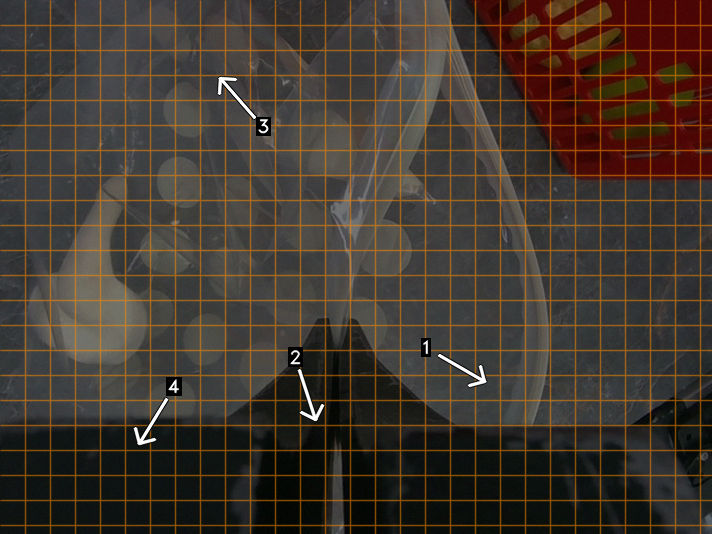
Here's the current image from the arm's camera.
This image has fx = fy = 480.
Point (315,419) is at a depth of 76 mm.
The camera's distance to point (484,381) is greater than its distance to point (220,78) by 73 mm.
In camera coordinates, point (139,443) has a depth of 32 mm.
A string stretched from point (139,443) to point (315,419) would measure 46 mm.
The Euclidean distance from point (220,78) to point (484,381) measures 285 mm.
